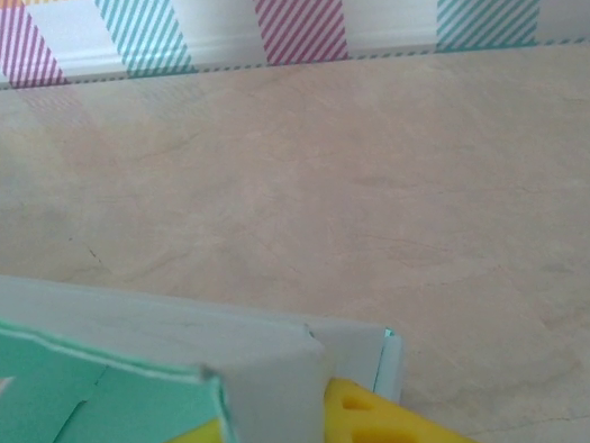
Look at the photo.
From the camera, how far is point (253, 304)? approximately 9.4 inches
What's the distance to point (198, 183) from the camera position? approximately 12.9 inches
Which is closest to the camera between point (482, 32) and point (46, 253)? point (46, 253)
How much extra depth does point (101, 10) have over point (132, 196)? approximately 5.9 inches
What's the straight distance from point (198, 183) over to point (253, 304)? approximately 5.0 inches
depth from camera for point (118, 193) approximately 13.4 inches
What's the as-the-crow-flies distance from point (46, 253) to point (118, 193)? approximately 2.6 inches
Estimate how far point (482, 32) lies from point (132, 196) in the physical scene. approximately 13.6 inches
